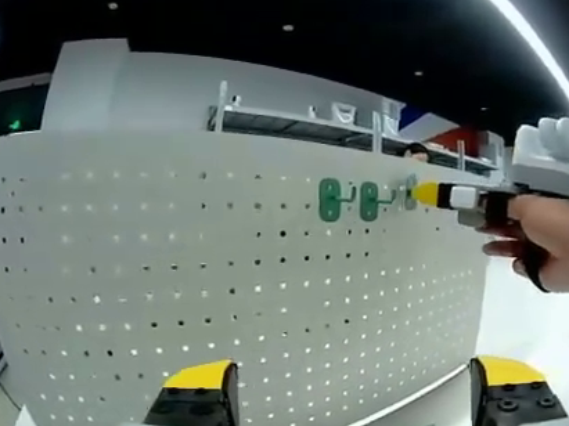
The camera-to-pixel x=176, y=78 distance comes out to eight feet.
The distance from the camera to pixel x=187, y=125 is eight feet.
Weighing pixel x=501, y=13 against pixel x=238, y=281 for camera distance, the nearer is pixel x=238, y=281.
